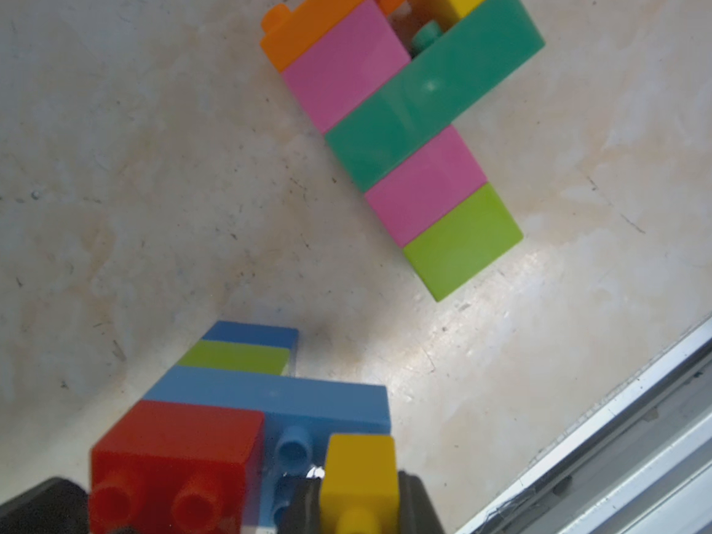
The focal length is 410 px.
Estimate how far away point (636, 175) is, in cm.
14.8
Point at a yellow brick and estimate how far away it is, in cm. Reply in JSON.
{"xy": [358, 491], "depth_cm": 7.5}
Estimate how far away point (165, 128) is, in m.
0.14
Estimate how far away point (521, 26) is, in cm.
11.0
